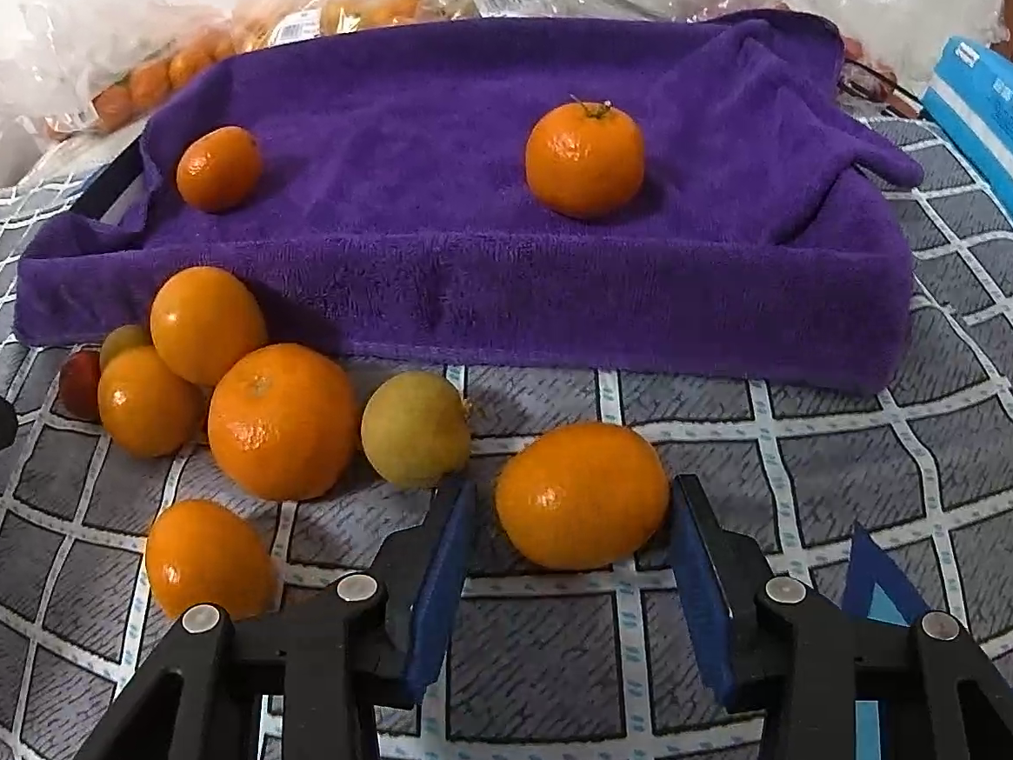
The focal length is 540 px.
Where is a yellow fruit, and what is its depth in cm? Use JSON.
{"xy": [416, 427], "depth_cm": 11.5}
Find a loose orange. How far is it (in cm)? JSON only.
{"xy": [581, 496], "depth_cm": 9.9}
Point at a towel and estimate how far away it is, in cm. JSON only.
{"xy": [429, 176], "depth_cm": 20.5}
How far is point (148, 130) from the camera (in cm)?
20.0
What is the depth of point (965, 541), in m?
0.11
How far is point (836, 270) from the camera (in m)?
0.13
